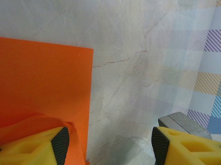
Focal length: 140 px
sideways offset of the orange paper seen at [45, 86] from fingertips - Left 1.5in.
